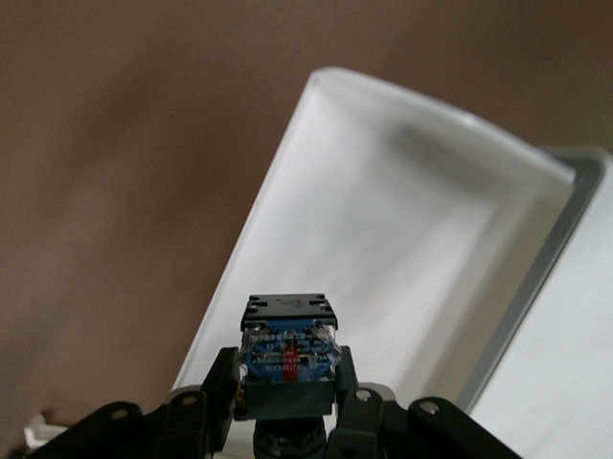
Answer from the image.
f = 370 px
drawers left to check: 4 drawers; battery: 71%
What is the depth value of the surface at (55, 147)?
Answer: 389 mm.
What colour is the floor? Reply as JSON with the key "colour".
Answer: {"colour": "brown"}
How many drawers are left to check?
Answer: 4 drawers
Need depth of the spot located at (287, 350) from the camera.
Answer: 129 mm.
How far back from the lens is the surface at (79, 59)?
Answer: 373 mm.
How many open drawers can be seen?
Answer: One
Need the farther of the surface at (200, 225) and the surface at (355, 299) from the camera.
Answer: The surface at (200, 225).
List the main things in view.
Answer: Open drawer, gripper, small block-shaped object with a blue patterned side, floor
